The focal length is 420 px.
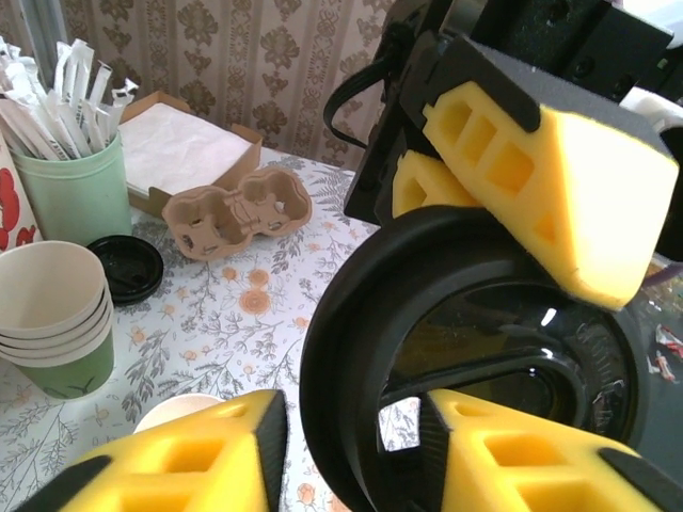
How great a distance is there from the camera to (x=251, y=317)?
52.8cm

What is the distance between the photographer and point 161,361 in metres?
0.461

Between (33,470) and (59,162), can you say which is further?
(59,162)

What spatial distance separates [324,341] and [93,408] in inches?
16.65

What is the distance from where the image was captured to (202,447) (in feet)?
0.234

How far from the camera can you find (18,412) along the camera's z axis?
39.3 cm

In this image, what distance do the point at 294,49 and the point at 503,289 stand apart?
2.395ft

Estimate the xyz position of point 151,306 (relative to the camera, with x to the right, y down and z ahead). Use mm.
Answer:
(-235, 61, 502)

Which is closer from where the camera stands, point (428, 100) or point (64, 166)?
point (428, 100)

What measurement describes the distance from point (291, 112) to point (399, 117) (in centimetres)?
70.8

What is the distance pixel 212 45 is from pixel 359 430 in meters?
0.788

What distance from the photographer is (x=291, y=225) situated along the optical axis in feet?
2.005

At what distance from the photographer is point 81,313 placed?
0.313 m

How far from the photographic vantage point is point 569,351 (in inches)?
3.68

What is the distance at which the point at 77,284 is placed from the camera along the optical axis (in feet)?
1.156

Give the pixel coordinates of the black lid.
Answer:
[352, 352]

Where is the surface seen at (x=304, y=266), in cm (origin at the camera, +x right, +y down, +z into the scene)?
(-5.9, 1.4, 60.8)

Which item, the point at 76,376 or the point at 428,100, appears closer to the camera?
the point at 428,100
